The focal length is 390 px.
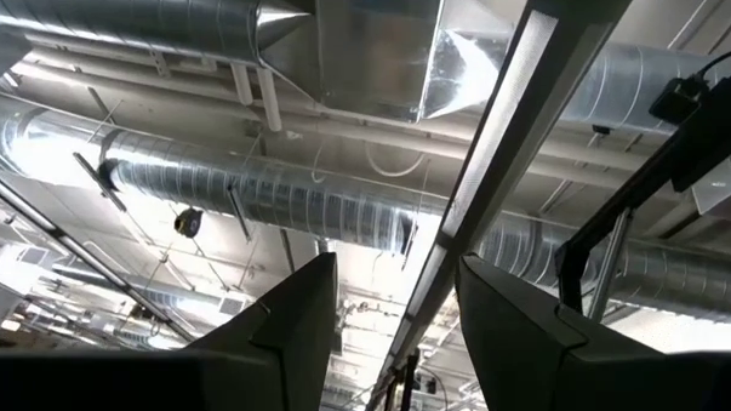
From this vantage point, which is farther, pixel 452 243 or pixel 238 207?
pixel 238 207

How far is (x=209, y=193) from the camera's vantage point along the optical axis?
2.92 metres

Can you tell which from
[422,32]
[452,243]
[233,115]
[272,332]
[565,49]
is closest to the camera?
[272,332]

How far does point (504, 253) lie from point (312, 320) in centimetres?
286.6

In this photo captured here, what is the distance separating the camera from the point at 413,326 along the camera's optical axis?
325.2cm

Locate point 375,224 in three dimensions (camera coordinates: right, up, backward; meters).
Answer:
(0.067, -0.135, -2.753)

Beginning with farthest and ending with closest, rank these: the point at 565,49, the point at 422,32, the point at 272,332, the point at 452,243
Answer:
the point at 452,243 → the point at 422,32 → the point at 565,49 → the point at 272,332

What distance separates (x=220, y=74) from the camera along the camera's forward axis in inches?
99.58

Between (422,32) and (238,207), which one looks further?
(238,207)

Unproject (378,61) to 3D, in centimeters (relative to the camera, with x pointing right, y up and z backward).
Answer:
(5.2, 56.6, -153.6)

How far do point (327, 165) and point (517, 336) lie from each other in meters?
2.87

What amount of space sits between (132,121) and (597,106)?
3.23 meters

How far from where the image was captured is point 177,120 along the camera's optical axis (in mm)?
3004

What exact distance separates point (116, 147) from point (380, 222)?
6.903 ft

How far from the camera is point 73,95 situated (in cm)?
306.6

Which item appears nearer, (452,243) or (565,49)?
(565,49)

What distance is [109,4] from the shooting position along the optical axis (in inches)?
65.24

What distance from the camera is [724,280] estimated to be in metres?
2.72

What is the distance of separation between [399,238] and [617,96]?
163.4 cm

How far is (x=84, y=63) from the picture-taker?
269.5 centimetres

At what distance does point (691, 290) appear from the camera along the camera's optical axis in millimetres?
2755

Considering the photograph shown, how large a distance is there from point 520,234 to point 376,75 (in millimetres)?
1676

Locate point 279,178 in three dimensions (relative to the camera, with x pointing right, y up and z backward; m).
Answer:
(-0.616, 0.191, -2.812)
